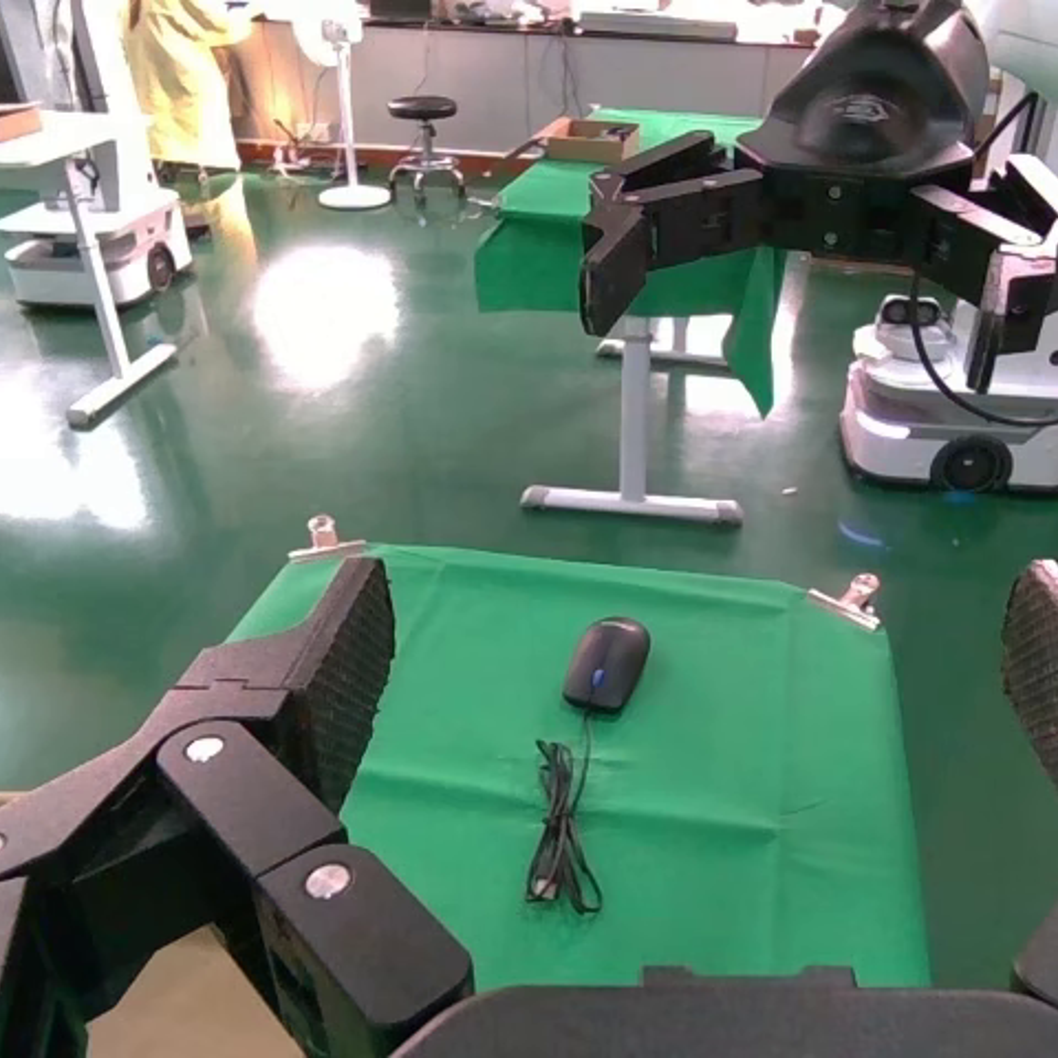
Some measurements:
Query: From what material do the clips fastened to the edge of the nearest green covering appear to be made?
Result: Shiny metal
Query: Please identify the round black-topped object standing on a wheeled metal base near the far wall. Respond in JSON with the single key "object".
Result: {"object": "stool"}
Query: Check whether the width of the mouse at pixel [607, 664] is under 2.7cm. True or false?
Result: false
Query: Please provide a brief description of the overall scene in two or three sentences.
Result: The photograph shows an indoor workspace with a glossy green floor, in which a black gripper is positioned over a green-covered surface holding a black wired computer mouse. Another black gripper is visible at the upper right, near a white wheeled robot base. In the background are a second green-covered table, a white fan, a stool and a cluttered counter along the wall.
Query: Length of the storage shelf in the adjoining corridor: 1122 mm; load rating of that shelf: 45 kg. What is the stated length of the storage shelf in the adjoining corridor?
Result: 1122 mm
